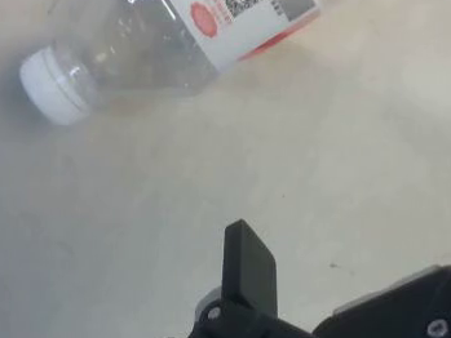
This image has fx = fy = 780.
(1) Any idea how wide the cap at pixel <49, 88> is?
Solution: 1.9 centimetres
